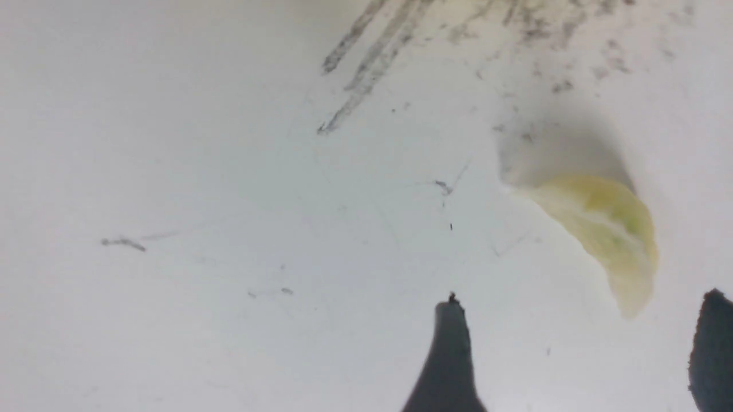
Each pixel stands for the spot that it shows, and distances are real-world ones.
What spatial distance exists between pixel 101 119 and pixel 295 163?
0.236ft

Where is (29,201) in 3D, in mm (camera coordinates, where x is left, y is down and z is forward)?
(130, -5, 195)

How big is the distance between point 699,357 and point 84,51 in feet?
0.682

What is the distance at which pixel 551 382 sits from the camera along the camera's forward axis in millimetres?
199

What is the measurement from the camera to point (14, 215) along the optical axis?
0.641 ft

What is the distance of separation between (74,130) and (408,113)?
122 millimetres

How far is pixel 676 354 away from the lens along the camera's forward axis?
0.196 metres

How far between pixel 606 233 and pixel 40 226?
20.3 centimetres

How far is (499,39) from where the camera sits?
0.599 feet

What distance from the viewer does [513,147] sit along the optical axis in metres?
0.187

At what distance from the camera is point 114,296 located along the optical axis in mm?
199

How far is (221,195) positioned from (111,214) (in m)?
0.042

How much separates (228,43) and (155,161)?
0.051m

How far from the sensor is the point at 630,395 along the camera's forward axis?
19.9cm

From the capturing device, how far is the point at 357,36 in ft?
0.603

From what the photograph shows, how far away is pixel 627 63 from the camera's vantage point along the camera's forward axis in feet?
0.598

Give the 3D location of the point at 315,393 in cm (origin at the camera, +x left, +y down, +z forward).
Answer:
(2.4, 6.9, 20.2)

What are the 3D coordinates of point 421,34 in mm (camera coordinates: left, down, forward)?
(-15, -64, 183)
